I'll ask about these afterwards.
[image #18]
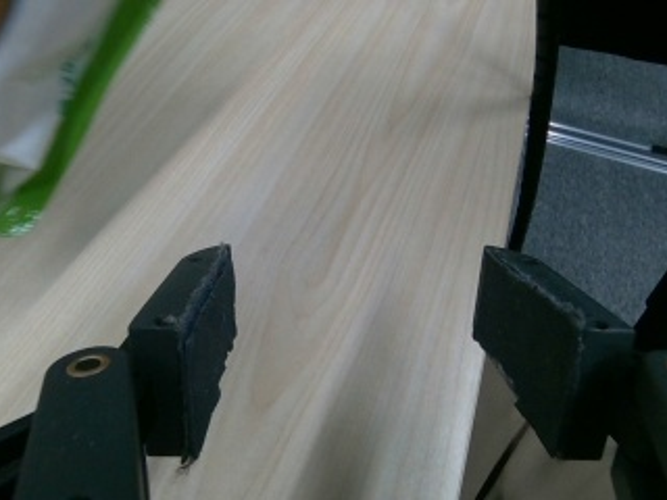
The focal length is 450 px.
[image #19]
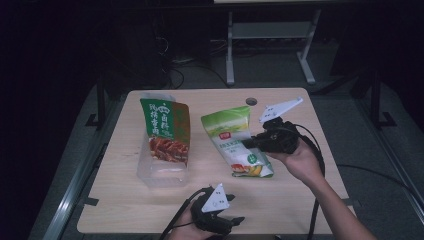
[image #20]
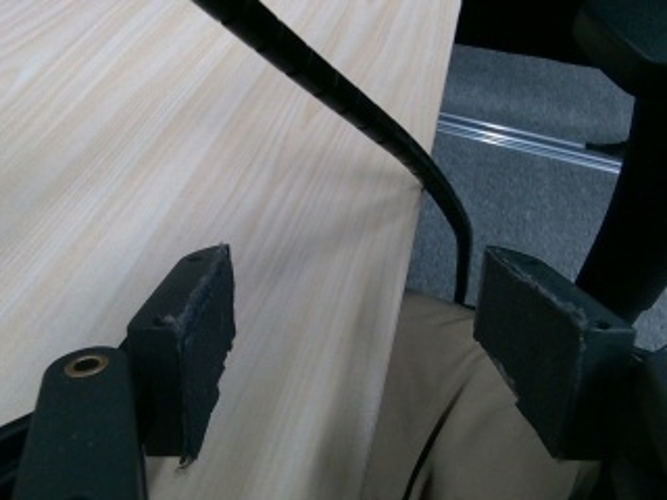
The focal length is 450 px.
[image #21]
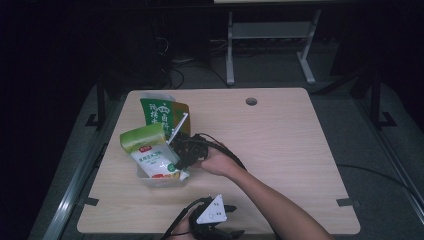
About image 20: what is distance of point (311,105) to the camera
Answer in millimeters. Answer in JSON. {"result_mm": 250}
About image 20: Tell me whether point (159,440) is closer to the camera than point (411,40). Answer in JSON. {"result": true}
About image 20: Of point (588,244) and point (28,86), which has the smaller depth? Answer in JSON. {"result": "point (28,86)"}
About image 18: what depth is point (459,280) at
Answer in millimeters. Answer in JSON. {"result_mm": 188}
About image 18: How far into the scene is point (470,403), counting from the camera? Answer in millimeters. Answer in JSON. {"result_mm": 159}
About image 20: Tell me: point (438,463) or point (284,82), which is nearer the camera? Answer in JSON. {"result": "point (438,463)"}
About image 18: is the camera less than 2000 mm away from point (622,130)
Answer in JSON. {"result": true}
